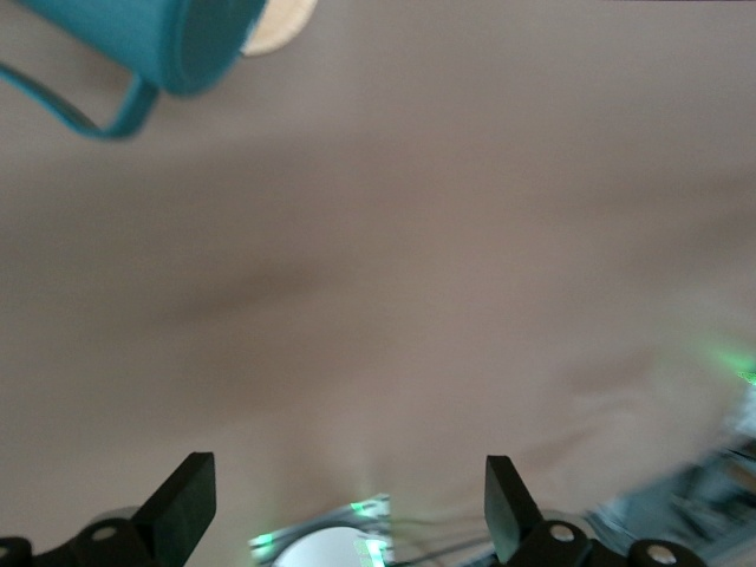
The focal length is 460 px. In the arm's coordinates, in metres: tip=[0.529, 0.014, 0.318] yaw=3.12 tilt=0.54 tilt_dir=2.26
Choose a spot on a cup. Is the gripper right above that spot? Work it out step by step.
Cup: at (160, 36)
Where the gripper would land: (245, 209)
Error right in the picture ≈ -0.038 m
Error up in the picture ≈ 0.140 m
Picture right, in the arm's axes = (cos(yaw), sin(yaw)) = (cos(3.12), sin(3.12)) = (-1.000, 0.022)
Picture up, in the arm's axes = (-sin(yaw), cos(yaw)) = (-0.022, -1.000)
Move = error right * picture right + error up * picture up = -0.038 * (-1.000, 0.022) + 0.140 * (-0.022, -1.000) = (0.035, -0.141) m
Goal = tip + move = (0.529, 0.014) + (0.035, -0.141) = (0.564, -0.127) m
Distance to move = sqrt(0.035^2 + (-0.141)^2) = 0.145 m
Lined up (within 0.02 m)? 0.145 >= 0.02, so no
